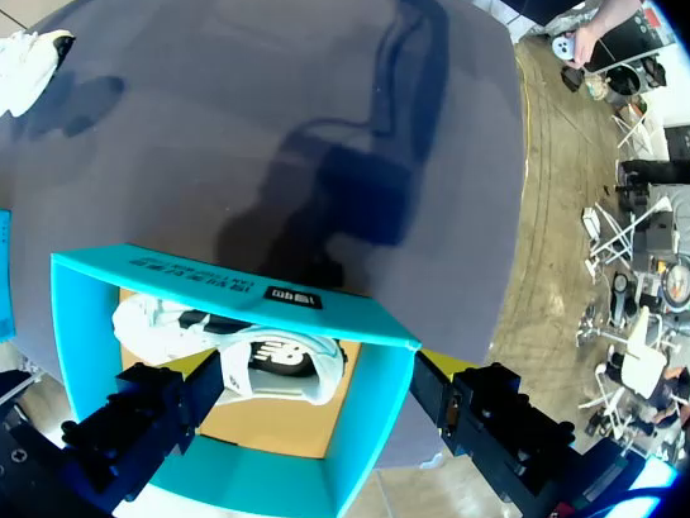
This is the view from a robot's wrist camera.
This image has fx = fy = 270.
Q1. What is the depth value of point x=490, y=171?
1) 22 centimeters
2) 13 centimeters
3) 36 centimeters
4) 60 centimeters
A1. 3

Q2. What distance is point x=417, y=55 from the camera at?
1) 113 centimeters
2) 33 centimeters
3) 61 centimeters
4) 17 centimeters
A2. 2

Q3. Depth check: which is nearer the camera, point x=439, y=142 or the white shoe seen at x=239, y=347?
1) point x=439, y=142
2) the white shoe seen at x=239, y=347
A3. 2

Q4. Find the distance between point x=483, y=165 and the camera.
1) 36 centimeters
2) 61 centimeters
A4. 1

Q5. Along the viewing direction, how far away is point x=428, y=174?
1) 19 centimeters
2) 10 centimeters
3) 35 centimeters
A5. 3

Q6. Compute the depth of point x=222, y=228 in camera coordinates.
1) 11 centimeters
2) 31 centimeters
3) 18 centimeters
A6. 2

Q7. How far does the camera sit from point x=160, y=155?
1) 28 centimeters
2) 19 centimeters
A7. 1

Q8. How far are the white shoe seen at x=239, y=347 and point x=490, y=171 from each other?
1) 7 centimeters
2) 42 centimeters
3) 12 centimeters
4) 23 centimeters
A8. 2

